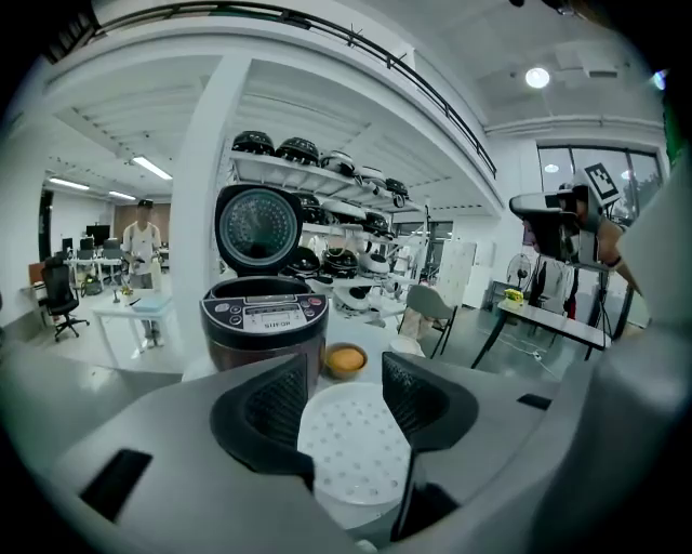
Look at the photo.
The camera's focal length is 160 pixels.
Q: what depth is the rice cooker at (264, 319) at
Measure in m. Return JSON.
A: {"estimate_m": 0.214}
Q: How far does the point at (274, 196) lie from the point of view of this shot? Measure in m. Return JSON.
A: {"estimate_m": 0.445}
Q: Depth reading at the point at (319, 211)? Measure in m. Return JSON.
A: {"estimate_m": 1.231}
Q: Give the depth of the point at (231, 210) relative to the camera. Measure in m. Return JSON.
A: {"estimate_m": 0.396}
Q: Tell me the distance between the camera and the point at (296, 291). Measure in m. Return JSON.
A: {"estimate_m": 0.470}
